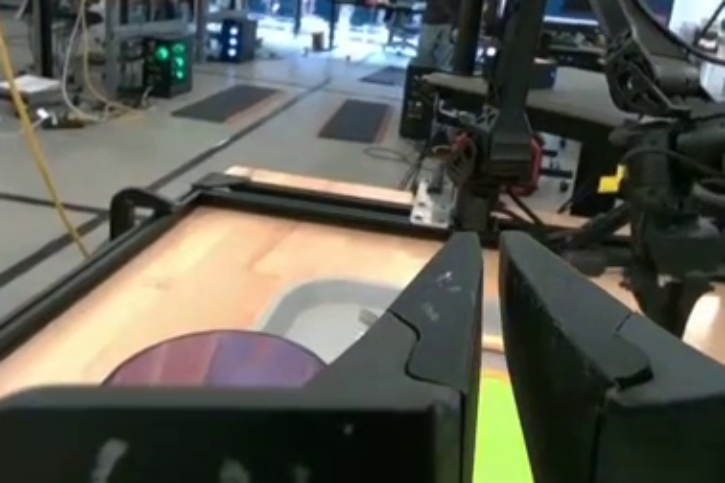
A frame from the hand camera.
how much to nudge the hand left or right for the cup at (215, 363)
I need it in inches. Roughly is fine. left by 4 in
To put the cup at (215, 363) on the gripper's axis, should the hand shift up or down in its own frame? down
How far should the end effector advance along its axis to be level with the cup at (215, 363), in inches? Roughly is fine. ~5 in
